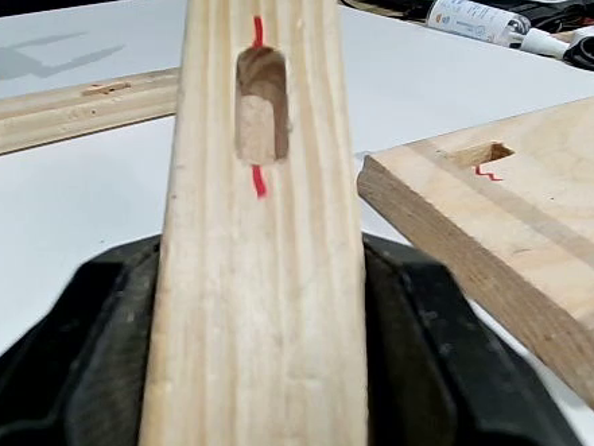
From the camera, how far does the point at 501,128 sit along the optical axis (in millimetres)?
235

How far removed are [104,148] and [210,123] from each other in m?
0.181

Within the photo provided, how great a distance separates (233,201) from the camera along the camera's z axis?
0.258 feet

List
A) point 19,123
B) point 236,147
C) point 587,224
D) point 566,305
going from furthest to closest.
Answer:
1. point 19,123
2. point 587,224
3. point 566,305
4. point 236,147

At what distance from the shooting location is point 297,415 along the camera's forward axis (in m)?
0.065

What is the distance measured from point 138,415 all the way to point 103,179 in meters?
0.175

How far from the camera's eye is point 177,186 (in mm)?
79

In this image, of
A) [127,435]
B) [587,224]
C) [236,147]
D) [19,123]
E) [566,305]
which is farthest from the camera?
[19,123]

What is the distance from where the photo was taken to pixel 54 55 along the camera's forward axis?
0.356 meters

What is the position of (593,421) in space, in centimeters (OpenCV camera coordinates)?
(9.1, 6.1, 13.6)

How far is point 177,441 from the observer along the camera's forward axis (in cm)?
6.2

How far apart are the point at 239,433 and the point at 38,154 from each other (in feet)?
0.743

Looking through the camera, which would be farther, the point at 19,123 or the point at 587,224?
the point at 19,123

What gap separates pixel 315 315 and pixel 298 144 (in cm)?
3.5

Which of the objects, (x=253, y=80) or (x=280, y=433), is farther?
(x=253, y=80)

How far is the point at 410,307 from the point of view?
2.48 inches

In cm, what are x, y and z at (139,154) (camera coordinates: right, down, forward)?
(-9.4, -4.1, 23.5)

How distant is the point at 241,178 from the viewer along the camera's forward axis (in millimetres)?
81

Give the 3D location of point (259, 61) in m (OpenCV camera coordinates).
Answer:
(-0.009, -0.038, 0.095)

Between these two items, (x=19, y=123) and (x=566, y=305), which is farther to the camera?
(x=19, y=123)

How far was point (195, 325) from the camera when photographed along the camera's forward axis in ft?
0.226

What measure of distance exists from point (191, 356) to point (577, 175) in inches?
8.02

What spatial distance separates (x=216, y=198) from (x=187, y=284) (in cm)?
1.8
